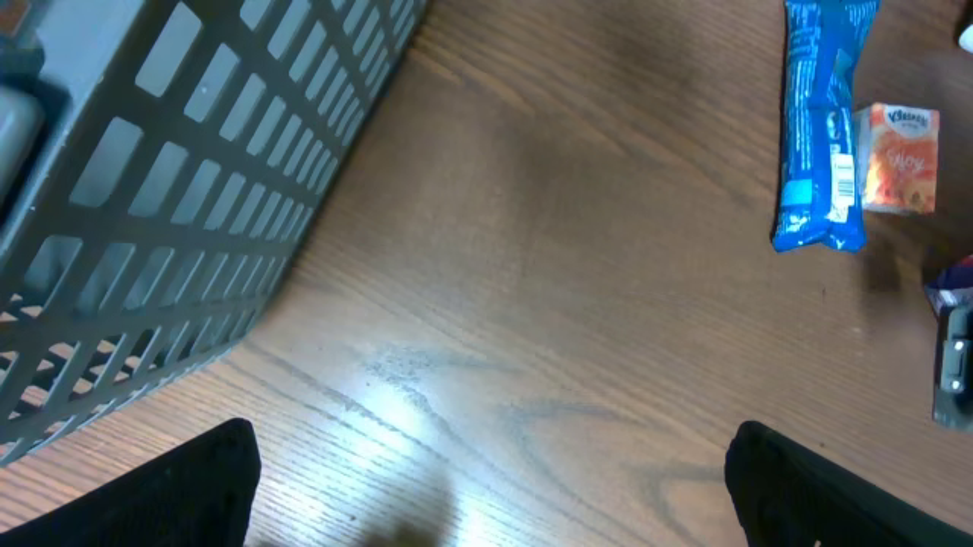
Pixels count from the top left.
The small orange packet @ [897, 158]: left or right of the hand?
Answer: Right.
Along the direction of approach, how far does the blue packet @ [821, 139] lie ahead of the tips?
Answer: Approx. 28.6 cm.
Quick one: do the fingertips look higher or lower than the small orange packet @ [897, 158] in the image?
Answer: Lower.
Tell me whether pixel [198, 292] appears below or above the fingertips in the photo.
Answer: Above.
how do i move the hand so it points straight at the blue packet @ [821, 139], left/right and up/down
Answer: Right 23.7 cm, up 0.6 cm.
